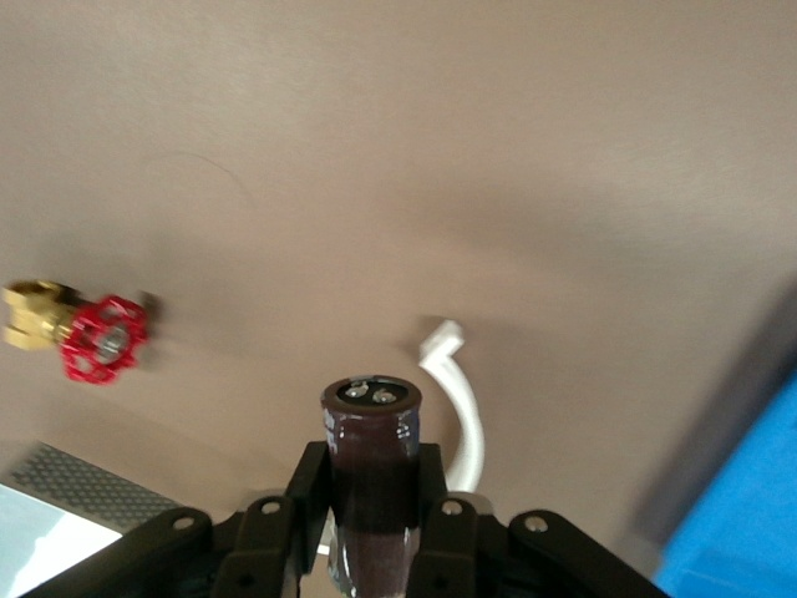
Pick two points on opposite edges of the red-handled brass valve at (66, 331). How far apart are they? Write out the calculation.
True size: about 7.4 cm
Endpoints: (8, 321), (143, 344)
Size in pixels = sqrt((143 - 8)^2 + (344 - 321)^2) = 137 px
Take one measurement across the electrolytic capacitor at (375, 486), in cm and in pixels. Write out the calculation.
True size: about 2.4 cm
Endpoints: (333, 486), (417, 486)
Size in pixels = 417 - 333 = 84 px
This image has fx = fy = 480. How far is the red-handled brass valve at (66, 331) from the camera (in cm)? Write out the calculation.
Distance from the camera = focal length * true size / size in pixels = 480 * 7.4 / 137 = 25.9 cm
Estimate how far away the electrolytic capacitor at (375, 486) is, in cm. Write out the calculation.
Distance from the camera = focal length * true size / size in pixels = 480 * 2.4 / 84 = 13.7 cm
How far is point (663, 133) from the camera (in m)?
0.256
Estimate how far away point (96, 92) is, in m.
0.252
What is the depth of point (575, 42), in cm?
24.3
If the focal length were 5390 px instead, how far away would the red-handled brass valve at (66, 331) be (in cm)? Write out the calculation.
Distance from the camera = focal length * true size / size in pixels = 5390 * 7.4 / 137 = 291.1 cm
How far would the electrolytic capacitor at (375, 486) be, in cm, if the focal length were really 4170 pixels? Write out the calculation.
Distance from the camera = focal length * true size / size in pixels = 4170 * 2.4 / 84 = 119.1 cm
